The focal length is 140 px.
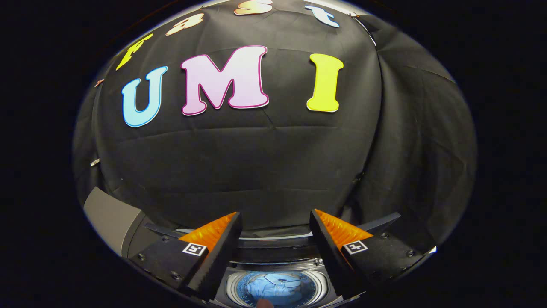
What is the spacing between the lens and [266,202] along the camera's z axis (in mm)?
684

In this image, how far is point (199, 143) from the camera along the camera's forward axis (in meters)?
0.518

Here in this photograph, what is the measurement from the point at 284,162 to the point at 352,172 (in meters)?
0.391

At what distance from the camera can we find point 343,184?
0.707m

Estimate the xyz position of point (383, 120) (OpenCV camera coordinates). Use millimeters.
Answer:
(519, -216, 504)

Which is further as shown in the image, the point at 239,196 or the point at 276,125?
the point at 239,196

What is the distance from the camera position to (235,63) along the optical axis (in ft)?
1.291

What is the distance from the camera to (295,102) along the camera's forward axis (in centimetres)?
49.8

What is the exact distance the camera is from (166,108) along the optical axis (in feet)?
1.377

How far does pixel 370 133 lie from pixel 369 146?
3.20 inches

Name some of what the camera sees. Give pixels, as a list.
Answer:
- washing machine (273, 267)
- grey lid (112, 220)
- clothes (275, 287)

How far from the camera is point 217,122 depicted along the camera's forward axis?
1.629 ft

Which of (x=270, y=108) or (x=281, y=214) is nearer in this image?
(x=270, y=108)

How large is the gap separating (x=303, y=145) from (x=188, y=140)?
1.624 ft

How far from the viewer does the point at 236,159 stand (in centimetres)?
57.2

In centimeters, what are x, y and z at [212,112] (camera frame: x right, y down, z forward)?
(-24.8, -21.1, 47.5)

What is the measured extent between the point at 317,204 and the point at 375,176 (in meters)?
0.372

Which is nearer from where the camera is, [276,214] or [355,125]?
[355,125]
